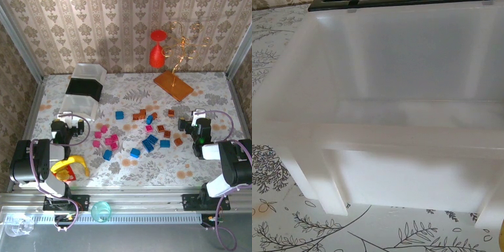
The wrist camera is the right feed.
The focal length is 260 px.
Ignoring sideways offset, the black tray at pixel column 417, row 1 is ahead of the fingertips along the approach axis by 12.8 cm.
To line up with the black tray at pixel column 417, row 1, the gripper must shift right.
